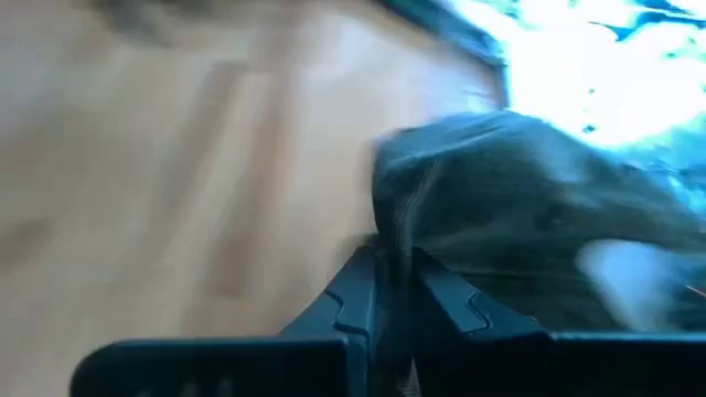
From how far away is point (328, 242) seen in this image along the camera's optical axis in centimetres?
32.7

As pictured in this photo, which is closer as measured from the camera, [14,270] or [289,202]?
[14,270]

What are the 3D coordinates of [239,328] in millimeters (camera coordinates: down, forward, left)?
(94, 267, 91)

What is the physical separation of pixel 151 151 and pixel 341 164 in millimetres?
169

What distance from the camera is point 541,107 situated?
55.8cm

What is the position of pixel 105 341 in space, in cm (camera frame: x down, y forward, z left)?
(8.9, 22.8, 16.5)

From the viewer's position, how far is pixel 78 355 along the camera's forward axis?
0.22 meters

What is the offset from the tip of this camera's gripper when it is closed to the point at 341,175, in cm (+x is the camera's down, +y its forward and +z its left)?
(-4.5, 25.2, 3.1)

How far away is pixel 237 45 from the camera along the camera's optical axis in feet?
1.19

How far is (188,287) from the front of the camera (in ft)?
0.86

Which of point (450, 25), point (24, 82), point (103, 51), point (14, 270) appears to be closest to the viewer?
point (14, 270)

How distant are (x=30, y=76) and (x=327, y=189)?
242 millimetres

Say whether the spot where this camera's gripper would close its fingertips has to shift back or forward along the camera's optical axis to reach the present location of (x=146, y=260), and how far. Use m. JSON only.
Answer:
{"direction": "forward", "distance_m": 0.146}

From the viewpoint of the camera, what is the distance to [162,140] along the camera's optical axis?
11.47 inches

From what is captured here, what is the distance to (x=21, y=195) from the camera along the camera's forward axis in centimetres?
23.6

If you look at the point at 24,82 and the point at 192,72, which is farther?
the point at 192,72

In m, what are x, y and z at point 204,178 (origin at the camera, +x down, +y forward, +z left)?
(-0.020, 0.296, 0.130)

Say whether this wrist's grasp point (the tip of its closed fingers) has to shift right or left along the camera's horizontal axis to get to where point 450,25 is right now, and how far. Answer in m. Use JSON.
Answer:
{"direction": "right", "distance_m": 0.122}

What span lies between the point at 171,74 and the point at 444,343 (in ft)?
1.12

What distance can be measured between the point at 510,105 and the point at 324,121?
324 millimetres

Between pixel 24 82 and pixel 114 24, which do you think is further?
pixel 114 24

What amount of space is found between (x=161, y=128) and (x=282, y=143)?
0.337 feet

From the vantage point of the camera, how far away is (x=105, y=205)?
0.838 feet

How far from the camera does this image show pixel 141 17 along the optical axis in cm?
32.3

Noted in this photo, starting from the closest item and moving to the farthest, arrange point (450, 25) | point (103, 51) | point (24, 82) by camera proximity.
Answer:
point (24, 82), point (103, 51), point (450, 25)

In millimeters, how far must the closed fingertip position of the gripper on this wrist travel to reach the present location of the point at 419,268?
21

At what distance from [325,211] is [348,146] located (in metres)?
0.08
